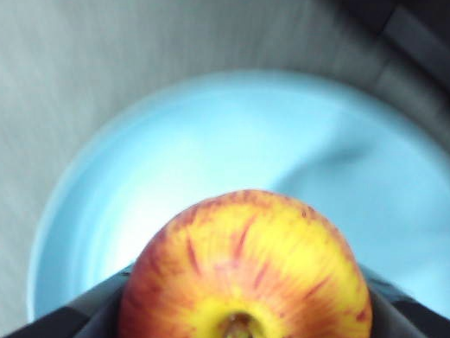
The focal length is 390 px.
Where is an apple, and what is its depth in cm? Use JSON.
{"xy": [249, 283], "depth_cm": 8.8}
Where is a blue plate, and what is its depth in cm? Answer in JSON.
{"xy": [308, 138], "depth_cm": 18.6}
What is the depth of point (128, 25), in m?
0.20
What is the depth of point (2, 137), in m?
0.21
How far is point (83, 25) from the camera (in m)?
0.21
